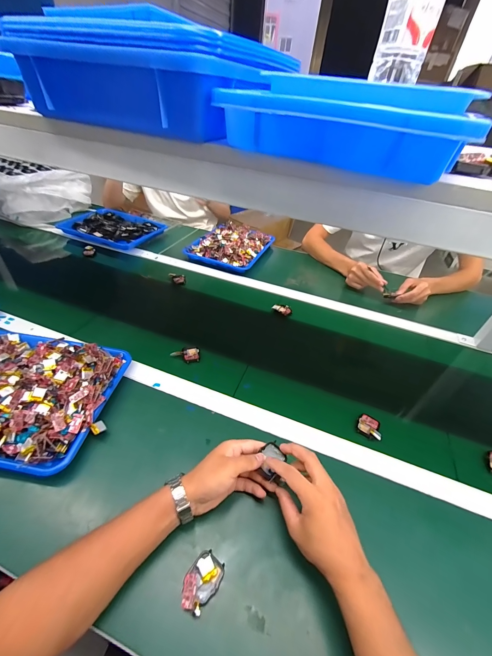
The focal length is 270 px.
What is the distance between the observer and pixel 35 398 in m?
0.44

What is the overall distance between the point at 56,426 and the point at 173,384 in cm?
19.7

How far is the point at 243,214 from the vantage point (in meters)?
2.27

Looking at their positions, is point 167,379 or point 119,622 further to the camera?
point 167,379

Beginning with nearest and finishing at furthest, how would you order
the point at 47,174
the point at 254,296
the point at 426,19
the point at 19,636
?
the point at 19,636 → the point at 426,19 → the point at 254,296 → the point at 47,174

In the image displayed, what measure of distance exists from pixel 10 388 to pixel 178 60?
0.51 m

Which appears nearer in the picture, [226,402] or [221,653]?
[221,653]

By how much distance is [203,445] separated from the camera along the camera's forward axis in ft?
1.51

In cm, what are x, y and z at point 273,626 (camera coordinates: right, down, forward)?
(3.2, 34.4, 31.6)

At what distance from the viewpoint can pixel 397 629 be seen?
26.9cm

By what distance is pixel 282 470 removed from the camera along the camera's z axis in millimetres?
355

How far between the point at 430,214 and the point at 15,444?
608 millimetres

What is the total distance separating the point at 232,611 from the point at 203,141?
528 millimetres

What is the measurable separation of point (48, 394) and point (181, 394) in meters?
0.22

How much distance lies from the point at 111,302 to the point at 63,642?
704 mm

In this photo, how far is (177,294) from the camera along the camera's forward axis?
0.81 meters

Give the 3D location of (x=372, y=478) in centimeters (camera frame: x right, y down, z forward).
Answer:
(20.6, 24.6, 44.8)

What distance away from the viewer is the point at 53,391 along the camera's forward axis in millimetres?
461

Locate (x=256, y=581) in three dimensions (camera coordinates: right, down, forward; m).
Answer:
(0.013, 0.316, 0.342)

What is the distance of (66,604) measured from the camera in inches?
11.11

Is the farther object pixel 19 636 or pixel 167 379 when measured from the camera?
pixel 167 379

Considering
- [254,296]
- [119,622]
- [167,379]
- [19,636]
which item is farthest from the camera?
[254,296]

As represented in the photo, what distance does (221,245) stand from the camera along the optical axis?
0.93m
